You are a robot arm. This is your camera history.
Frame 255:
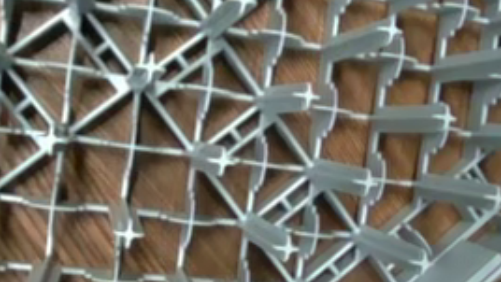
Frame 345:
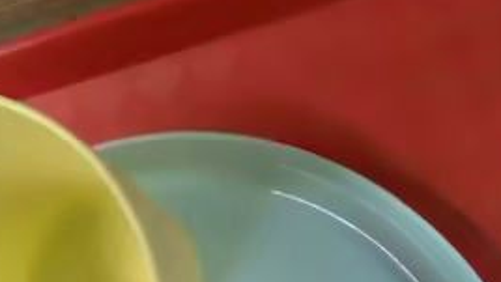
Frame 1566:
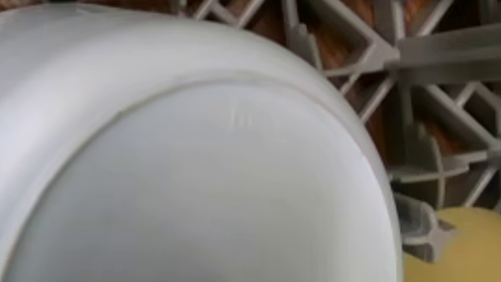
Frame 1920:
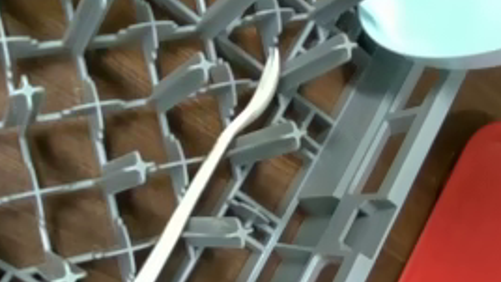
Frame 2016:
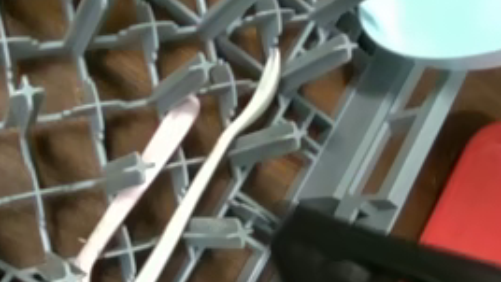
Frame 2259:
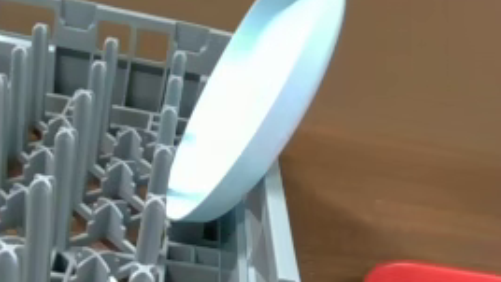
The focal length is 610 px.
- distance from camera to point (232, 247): 0.34 meters
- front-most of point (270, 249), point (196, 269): Point (270, 249)
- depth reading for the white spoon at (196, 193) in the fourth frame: 0.32 meters
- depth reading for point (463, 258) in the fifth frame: 0.16 meters
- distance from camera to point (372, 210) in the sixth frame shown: 0.51 meters
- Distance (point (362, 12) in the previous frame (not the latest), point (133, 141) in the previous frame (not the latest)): 0.15 meters
